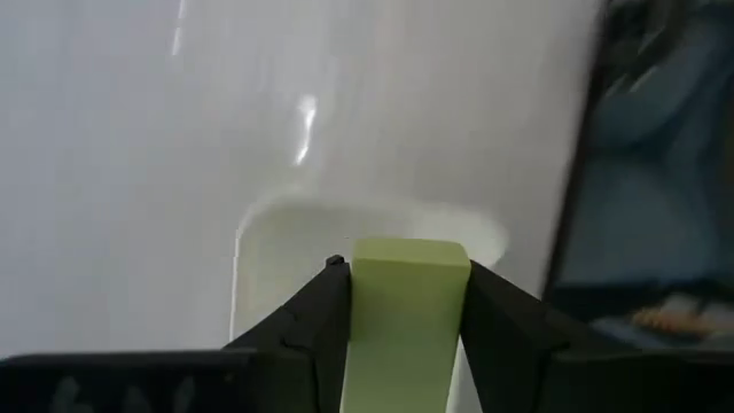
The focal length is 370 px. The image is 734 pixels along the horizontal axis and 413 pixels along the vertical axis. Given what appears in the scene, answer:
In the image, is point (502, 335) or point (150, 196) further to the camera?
point (150, 196)

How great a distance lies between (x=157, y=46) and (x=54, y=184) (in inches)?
3.98

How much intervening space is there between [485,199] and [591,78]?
15.8cm

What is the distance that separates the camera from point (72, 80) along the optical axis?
0.698 feet

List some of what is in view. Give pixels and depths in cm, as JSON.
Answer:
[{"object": "yellow-green block", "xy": [404, 321], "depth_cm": 9.2}]

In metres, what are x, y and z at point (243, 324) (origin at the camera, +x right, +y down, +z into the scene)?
(-0.087, 0.078, 0.253)

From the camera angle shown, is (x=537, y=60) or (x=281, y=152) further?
(x=537, y=60)

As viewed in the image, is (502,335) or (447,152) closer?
(502,335)

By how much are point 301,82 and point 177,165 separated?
0.324 feet

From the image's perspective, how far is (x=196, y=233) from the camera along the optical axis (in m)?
0.240

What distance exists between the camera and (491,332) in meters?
0.079

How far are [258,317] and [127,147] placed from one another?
0.136m

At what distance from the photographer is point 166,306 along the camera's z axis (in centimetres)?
23.6

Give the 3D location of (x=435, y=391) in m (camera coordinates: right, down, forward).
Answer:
(0.017, 0.048, 0.098)

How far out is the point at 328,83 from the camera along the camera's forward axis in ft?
0.868

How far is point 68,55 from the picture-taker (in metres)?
0.211

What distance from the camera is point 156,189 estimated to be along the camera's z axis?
0.231 m

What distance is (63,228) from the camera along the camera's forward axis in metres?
0.215
